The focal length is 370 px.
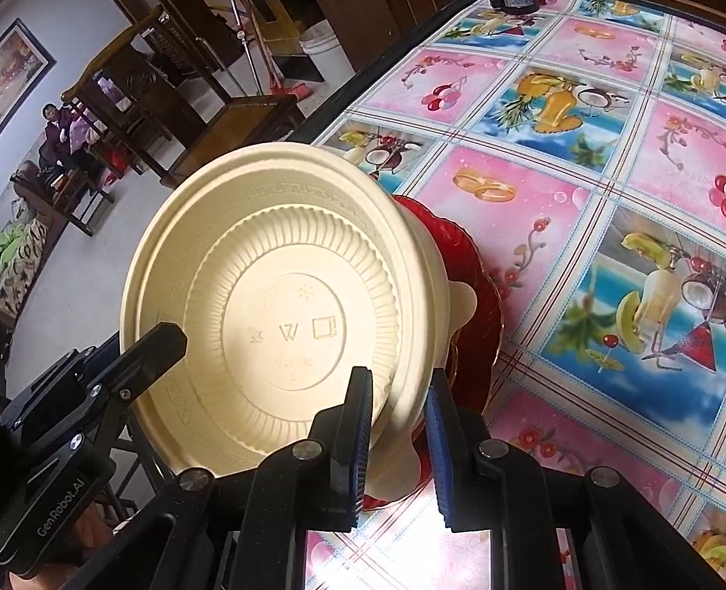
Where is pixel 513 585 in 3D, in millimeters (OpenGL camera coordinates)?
(22, -45, -40)

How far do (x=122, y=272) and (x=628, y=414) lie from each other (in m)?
2.495

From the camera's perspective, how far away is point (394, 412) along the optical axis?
0.109 m

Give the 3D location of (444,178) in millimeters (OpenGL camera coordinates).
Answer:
(66, 95, -290)

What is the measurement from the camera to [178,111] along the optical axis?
3.559ft

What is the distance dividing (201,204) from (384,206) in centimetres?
9.2

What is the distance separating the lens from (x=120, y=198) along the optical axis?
2.604m

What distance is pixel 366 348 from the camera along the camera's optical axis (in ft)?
0.509

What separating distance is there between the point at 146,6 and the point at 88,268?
309.5 cm

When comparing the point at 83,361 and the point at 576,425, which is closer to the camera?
the point at 83,361

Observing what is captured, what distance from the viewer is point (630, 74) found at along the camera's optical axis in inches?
10.19

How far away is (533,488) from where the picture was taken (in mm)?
62

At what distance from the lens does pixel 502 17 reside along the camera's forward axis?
0.382m

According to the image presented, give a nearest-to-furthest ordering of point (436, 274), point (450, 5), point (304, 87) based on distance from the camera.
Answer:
point (436, 274) → point (450, 5) → point (304, 87)

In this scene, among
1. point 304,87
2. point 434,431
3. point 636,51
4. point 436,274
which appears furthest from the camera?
point 304,87

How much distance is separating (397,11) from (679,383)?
157.0cm

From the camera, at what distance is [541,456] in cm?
17.7

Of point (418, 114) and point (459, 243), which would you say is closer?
point (459, 243)

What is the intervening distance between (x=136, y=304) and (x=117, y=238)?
2733 millimetres

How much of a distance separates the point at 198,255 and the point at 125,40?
1.249m

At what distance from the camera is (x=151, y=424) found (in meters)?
0.143

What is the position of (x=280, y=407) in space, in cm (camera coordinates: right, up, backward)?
(-3.9, -5.3, -16.6)

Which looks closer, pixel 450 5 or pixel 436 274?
pixel 436 274
